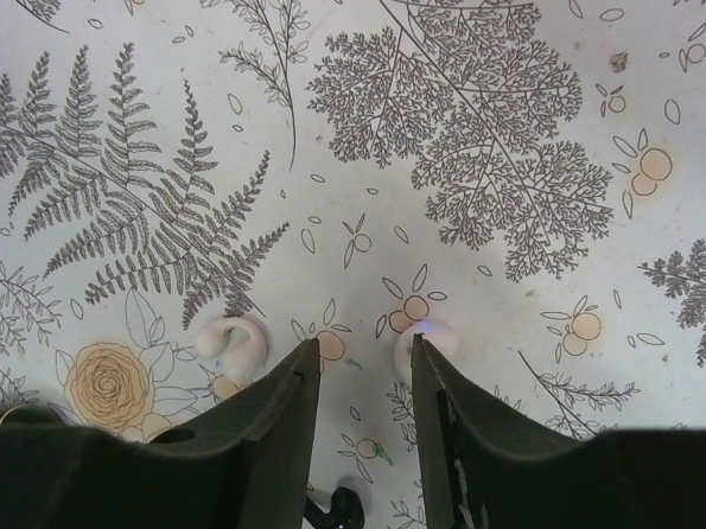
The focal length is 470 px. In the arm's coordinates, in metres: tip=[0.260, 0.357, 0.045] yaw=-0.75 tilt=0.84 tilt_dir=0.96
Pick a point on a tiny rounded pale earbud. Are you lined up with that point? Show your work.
Tiny rounded pale earbud: pixel (433, 329)
Spot straight below the gripper: (377, 336)
Offset right in the image ~ 0.021 m
Offset up in the image ~ 0.003 m
Image right, in the arm's axes = (cos(yaw), sin(yaw)) = (cos(-0.75), sin(-0.75)) = (0.732, -0.682)
Image up, in the arm's axes = (-sin(yaw), cos(yaw)) = (0.682, 0.732)
Move = offset right * image right + offset up * image up = 0.021 * (0.732, -0.682) + 0.003 * (0.682, 0.732) = (0.017, -0.012) m
New position = tip + move = (0.260, 0.357) + (0.017, -0.012) = (0.277, 0.345) m
Distance to move = sqrt(0.017**2 + (-0.012)**2) = 0.021 m
Lined up (within 0.02 m)? 0.021 >= 0.02, so no
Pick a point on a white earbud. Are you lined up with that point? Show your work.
White earbud: pixel (243, 361)
Spot straight below the gripper: (377, 336)
Offset right in the image ~ -0.053 m
Offset up in the image ~ -0.011 m
Image right, in the arm's axes = (cos(yaw), sin(yaw)) = (cos(-0.75), sin(-0.75)) = (0.732, -0.682)
Image up, in the arm's axes = (-sin(yaw), cos(yaw)) = (0.682, 0.732)
Move = offset right * image right + offset up * image up = -0.053 * (0.732, -0.682) + (-0.011) * (0.682, 0.732) = (-0.046, 0.028) m
New position = tip + move = (0.260, 0.357) + (-0.046, 0.028) = (0.214, 0.385) m
Distance to move = sqrt((-0.046)**2 + 0.028**2) = 0.054 m
Lined up (within 0.02 m)? 0.054 >= 0.02, so no
